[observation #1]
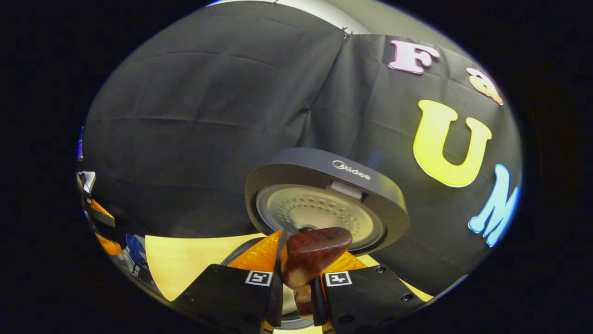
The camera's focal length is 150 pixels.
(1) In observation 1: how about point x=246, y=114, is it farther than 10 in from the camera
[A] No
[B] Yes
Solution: B
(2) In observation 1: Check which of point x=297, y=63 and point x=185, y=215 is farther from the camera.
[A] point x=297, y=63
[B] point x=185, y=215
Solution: B
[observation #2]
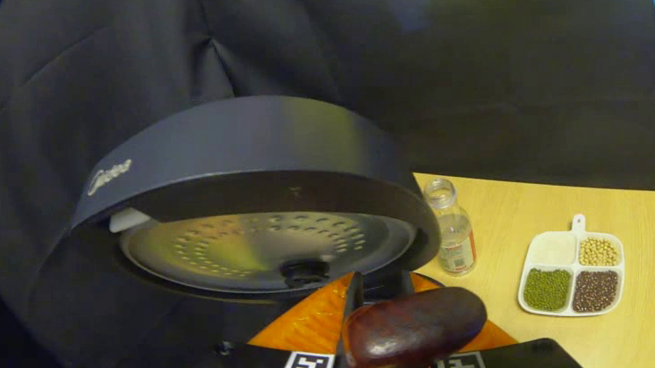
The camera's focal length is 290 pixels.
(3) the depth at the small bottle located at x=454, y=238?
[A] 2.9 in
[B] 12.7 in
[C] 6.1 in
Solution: B
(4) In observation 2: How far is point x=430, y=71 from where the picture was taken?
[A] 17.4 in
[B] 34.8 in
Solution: A
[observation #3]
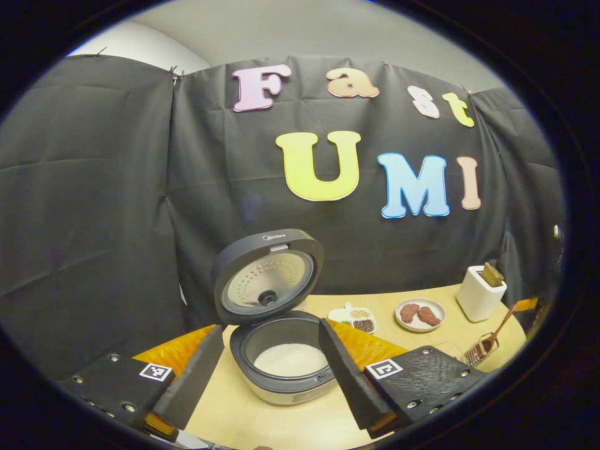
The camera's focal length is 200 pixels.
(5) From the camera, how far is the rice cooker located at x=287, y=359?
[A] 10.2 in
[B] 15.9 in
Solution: B
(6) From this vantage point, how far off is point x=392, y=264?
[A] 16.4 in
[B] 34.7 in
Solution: B
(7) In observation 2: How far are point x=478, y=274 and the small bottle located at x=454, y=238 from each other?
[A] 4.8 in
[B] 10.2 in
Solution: A
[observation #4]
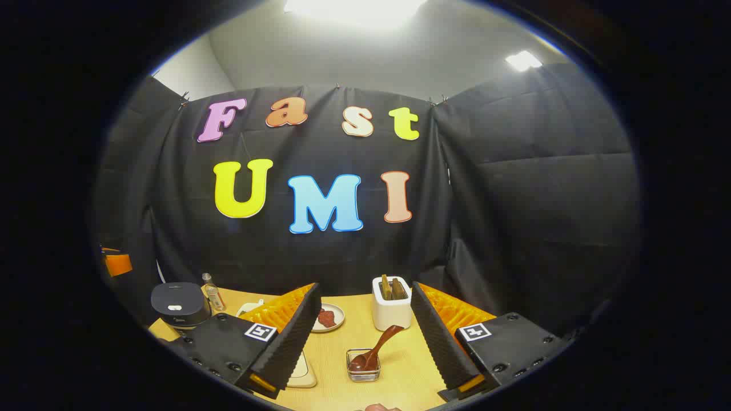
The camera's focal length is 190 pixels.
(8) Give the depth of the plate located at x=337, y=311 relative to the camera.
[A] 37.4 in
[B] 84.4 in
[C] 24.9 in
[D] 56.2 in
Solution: C
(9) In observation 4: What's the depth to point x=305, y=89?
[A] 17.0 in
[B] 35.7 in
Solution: B
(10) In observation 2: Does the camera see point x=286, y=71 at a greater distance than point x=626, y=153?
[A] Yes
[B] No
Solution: A
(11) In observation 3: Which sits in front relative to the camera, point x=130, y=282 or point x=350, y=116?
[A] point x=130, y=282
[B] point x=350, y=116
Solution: A
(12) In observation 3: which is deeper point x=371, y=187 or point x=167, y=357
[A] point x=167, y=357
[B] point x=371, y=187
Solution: B
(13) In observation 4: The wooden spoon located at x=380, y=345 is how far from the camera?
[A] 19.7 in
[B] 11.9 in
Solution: B
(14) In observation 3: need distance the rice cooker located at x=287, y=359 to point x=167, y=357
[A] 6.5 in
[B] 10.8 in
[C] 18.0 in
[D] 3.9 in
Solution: C
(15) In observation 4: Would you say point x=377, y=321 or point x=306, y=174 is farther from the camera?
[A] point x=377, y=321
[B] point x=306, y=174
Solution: B
